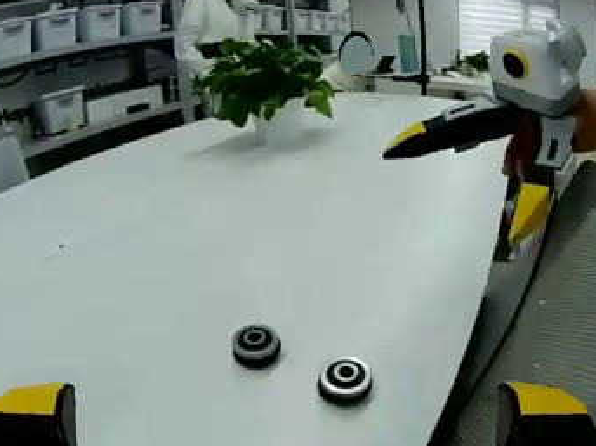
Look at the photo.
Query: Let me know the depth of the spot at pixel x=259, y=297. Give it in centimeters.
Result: 40.3 cm
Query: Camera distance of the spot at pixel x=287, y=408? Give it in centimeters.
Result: 26.8 cm
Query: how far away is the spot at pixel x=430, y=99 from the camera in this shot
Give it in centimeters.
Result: 172.4 cm
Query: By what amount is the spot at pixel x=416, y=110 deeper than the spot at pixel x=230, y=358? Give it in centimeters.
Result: 112.9 cm
